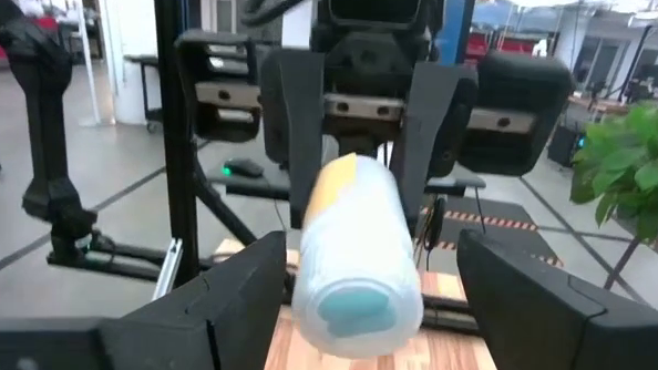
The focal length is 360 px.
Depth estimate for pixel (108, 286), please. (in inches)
77.0
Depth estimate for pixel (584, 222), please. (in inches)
123.7
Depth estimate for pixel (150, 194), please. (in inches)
119.0
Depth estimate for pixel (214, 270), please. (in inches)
3.0
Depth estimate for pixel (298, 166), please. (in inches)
5.4
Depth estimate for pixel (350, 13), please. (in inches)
7.0
